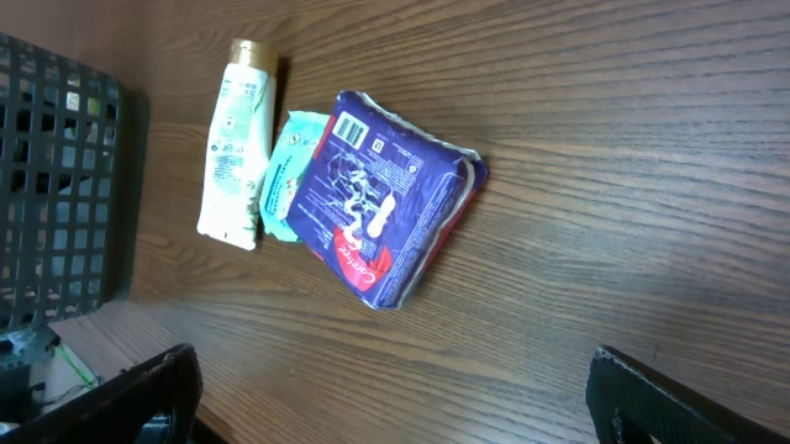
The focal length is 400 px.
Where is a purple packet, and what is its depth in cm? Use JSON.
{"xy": [390, 183], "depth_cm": 27.8}
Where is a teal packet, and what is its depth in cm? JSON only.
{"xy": [303, 130], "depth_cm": 38.0}
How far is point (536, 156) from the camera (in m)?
0.279
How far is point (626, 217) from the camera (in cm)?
24.7
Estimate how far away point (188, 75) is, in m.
0.544
